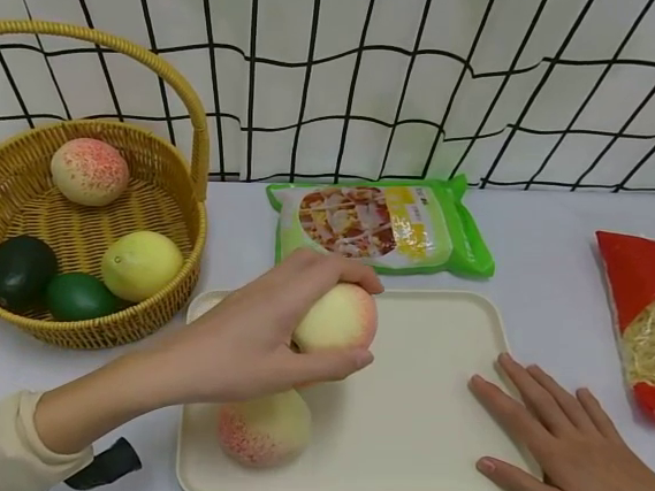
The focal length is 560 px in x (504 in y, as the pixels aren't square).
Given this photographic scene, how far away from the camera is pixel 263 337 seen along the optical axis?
0.328m

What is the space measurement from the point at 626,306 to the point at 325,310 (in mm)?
369

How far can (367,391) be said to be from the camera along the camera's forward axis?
0.495 meters

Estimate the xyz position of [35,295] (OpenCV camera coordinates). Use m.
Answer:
(-0.257, 0.048, 0.463)

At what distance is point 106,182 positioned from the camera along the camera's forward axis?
546 mm

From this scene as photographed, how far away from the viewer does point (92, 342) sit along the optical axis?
1.551 feet

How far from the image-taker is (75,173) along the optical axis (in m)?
0.531

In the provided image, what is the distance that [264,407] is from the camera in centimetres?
42.8

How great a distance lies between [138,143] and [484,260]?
0.382m

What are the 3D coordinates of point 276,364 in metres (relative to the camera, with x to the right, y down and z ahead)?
(-0.030, 0.079, 0.326)

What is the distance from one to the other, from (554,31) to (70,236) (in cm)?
49.5

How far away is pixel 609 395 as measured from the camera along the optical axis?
54.6 cm

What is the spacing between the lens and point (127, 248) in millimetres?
460

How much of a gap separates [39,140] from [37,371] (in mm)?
267

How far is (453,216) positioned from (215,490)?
0.383 m

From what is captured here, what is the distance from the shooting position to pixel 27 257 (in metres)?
0.464

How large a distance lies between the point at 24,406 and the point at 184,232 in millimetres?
325

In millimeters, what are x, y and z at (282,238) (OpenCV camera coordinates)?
(-47, -7, 575)
